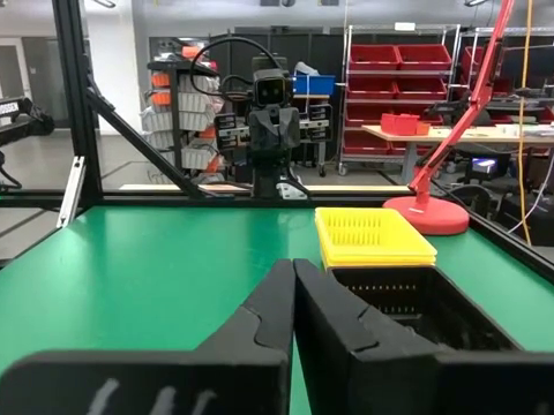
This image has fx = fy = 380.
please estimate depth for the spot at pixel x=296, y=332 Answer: 91mm
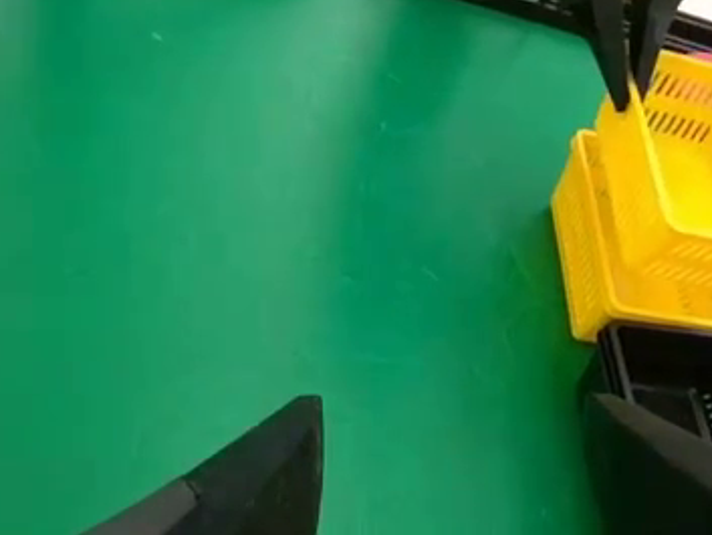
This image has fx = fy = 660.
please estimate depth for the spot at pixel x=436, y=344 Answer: 404mm
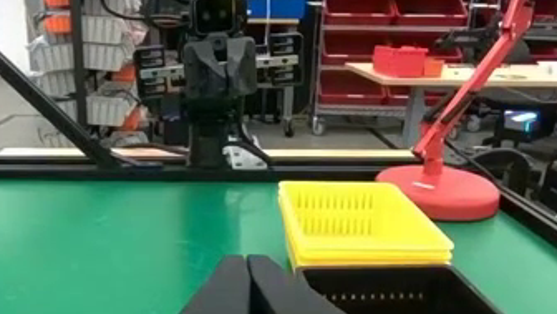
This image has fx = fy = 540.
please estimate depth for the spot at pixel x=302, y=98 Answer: 4030mm
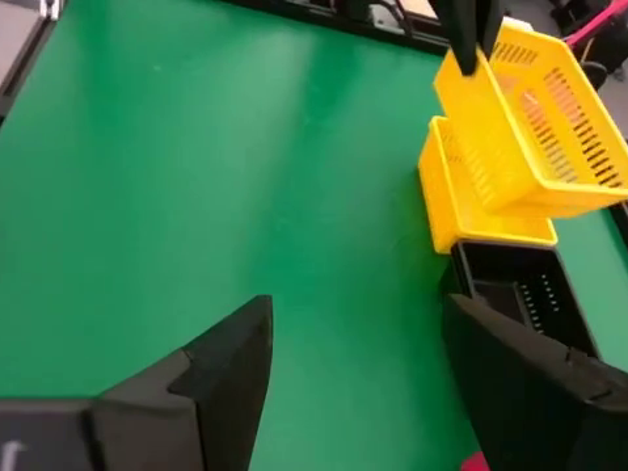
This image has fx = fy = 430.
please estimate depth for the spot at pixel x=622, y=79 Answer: 2532mm
